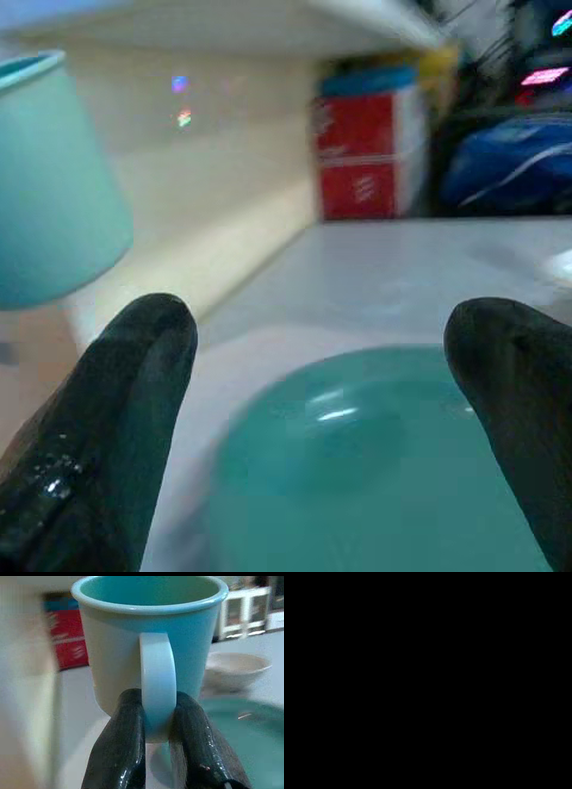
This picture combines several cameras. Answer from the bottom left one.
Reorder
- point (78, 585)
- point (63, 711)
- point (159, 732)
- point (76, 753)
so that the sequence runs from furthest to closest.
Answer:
point (63, 711) > point (76, 753) > point (78, 585) > point (159, 732)

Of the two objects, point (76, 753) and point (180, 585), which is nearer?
point (180, 585)

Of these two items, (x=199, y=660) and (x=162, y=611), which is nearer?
(x=162, y=611)

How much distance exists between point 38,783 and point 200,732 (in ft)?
0.859

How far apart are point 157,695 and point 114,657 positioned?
0.042 m

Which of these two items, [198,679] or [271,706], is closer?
[198,679]

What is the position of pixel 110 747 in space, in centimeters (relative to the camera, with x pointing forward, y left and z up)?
(6.3, 0.9, -1.9)

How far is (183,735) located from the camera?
69 mm

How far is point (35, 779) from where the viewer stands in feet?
0.834

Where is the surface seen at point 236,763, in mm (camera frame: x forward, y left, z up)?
(63, -28, -23)

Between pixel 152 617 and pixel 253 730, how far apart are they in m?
0.309

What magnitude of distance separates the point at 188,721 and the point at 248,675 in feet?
1.400

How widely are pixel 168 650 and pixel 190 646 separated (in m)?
0.025

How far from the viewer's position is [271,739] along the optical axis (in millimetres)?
311

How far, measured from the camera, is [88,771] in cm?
6.0

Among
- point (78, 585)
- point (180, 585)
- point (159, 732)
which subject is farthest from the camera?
point (180, 585)

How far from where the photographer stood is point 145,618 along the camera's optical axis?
0.297 ft

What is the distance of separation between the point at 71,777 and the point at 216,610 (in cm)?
26.9

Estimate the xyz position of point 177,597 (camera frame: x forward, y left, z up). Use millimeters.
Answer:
(150, -25, 60)

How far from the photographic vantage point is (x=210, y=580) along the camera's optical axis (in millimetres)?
131

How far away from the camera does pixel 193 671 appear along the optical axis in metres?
0.121

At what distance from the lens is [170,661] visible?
0.267ft

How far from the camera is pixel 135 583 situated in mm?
151
